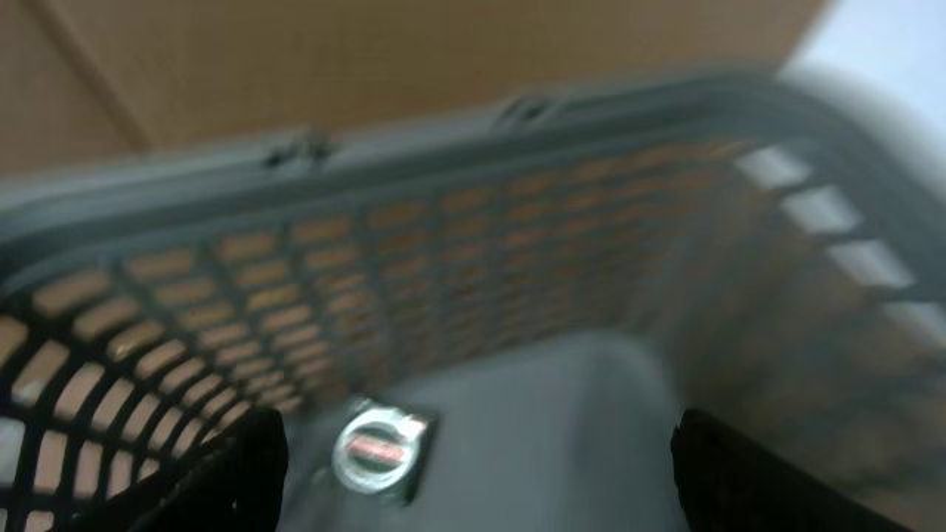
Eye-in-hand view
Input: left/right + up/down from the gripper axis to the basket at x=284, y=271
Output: Move 10.1 cm left and 4.1 cm down.
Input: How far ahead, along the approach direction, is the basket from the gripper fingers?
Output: Around 15.6 cm to go.
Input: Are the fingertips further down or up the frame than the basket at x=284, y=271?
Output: The fingertips are further down in the frame.
